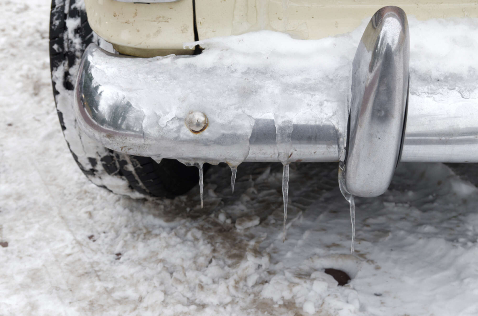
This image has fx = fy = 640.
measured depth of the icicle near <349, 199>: 86 centimeters
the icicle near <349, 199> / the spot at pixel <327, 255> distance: 20 centimeters
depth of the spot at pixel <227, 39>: 82 centimeters
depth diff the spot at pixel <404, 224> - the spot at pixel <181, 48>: 26 centimeters
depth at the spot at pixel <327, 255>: 103 centimeters
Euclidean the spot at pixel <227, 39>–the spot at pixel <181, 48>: 6 centimeters
